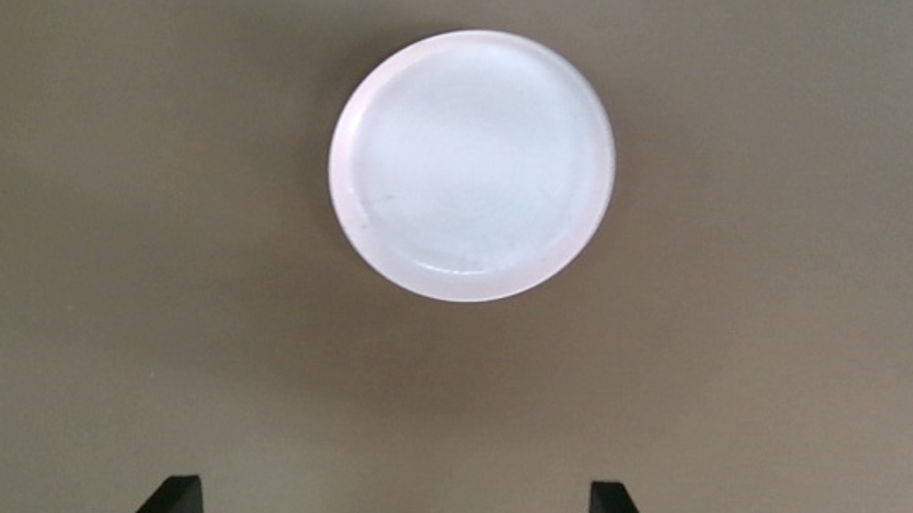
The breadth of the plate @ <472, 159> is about 18.5 cm.
